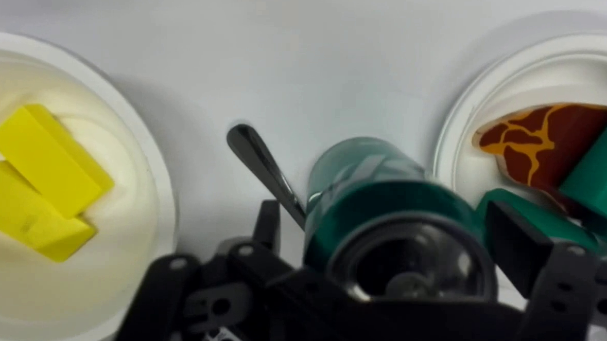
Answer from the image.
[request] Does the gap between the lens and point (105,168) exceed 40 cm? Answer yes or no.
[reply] No.
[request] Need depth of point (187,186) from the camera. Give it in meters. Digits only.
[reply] 0.228
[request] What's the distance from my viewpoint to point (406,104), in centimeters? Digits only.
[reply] 21.5
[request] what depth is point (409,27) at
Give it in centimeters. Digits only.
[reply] 20.6
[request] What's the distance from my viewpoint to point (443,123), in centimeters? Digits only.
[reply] 21.7
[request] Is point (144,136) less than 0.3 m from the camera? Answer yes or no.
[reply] Yes.
